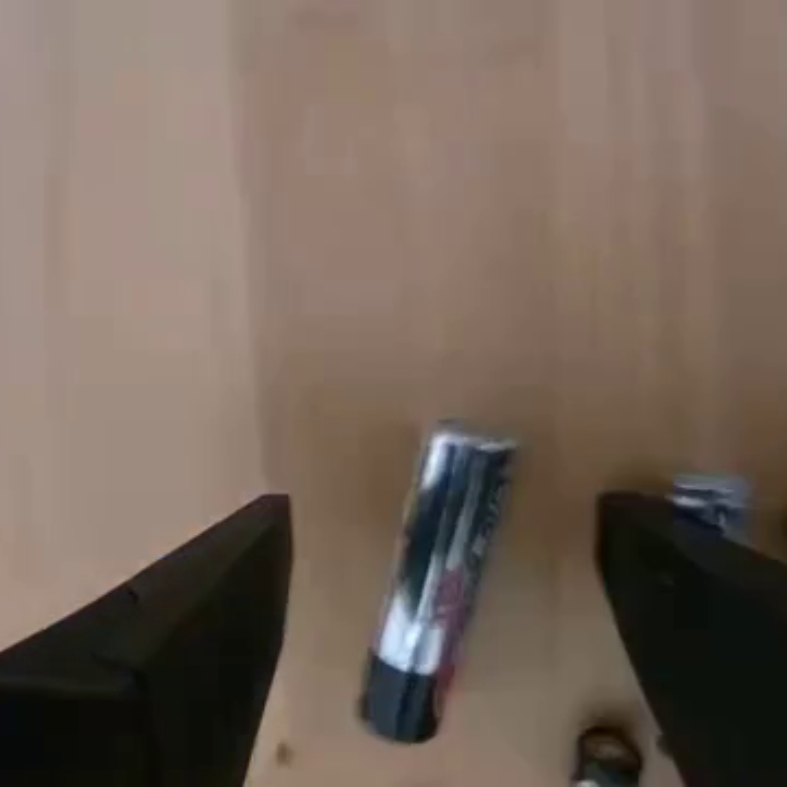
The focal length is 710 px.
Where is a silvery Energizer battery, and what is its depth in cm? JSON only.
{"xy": [464, 466], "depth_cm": 10.2}
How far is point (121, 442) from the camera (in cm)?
12.2
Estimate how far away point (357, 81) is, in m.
0.10
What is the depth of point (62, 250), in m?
0.12
